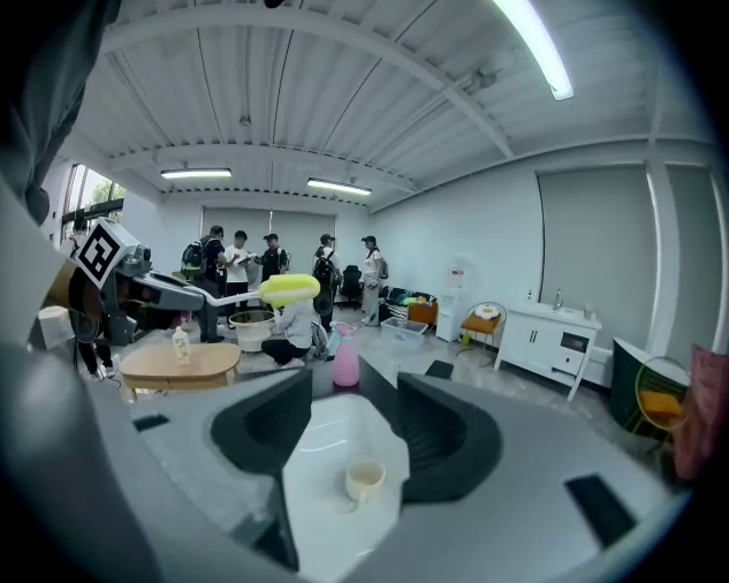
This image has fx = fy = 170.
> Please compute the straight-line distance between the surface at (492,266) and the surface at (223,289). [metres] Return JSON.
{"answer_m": 4.88}
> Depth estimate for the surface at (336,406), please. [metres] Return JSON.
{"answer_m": 0.43}
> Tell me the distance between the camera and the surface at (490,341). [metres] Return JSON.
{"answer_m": 2.21}
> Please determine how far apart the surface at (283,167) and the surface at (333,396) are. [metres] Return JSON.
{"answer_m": 3.43}
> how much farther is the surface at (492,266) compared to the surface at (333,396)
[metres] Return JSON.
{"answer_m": 1.74}
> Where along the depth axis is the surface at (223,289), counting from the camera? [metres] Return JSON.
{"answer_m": 3.03}
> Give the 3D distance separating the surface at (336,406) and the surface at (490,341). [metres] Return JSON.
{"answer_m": 2.64}
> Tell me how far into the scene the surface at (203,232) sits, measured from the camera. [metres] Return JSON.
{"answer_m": 2.98}
